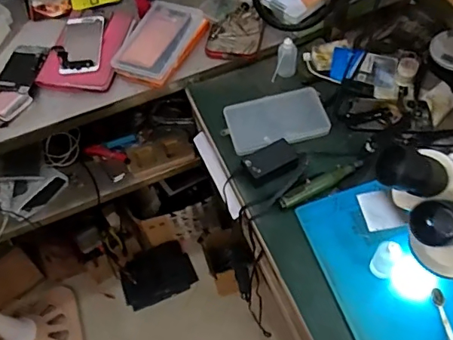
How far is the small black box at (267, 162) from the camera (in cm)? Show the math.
Endpoints: (245, 173), (295, 149)
Real size: about 9.3 cm
Size in pixels = sqrt((295 - 245)^2 + (173 - 149)^2) = 55 px
Focal length: about 470 px
Distance from the camera = focal length * real size / size in pixels = 470 * 9.3 / 55 = 79.5 cm
